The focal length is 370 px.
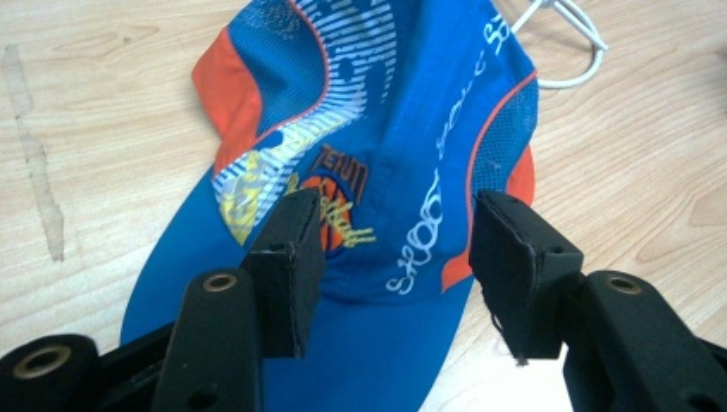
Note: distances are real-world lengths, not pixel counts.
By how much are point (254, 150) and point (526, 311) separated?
0.14 metres

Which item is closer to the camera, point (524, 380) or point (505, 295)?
point (505, 295)

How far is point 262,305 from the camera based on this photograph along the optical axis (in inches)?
2.97

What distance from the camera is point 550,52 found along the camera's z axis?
30.9cm

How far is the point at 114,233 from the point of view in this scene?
0.602 ft

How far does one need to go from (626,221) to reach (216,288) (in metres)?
0.26

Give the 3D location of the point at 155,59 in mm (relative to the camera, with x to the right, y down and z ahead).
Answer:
(-133, -94, 236)

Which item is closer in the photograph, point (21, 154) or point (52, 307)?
point (52, 307)

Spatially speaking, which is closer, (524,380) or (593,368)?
(593,368)

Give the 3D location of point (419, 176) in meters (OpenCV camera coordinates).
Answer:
(0.020, -0.010, 0.133)

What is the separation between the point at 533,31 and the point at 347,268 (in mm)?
288

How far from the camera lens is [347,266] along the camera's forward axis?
0.471 ft

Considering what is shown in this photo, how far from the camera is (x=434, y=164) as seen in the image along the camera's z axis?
5.44 inches

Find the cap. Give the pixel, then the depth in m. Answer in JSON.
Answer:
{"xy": [378, 162], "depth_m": 0.130}

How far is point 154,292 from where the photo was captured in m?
0.16

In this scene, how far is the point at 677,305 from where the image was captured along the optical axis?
22.0 cm

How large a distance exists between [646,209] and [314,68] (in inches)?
9.24

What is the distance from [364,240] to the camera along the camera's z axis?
138 mm
